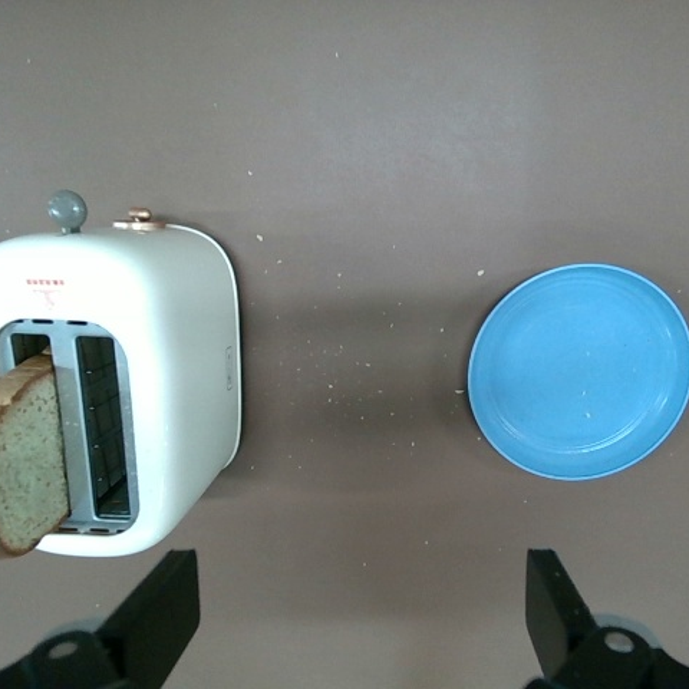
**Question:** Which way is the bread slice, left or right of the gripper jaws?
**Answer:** left

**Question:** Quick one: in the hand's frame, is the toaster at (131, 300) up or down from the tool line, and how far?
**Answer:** up by 0.077 metres

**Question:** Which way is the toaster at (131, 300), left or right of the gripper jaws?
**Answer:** left

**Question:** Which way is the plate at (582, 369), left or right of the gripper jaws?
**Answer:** right

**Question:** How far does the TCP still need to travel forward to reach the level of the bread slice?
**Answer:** approx. 0.149 metres

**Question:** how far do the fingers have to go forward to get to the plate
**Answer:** approx. 0.344 metres

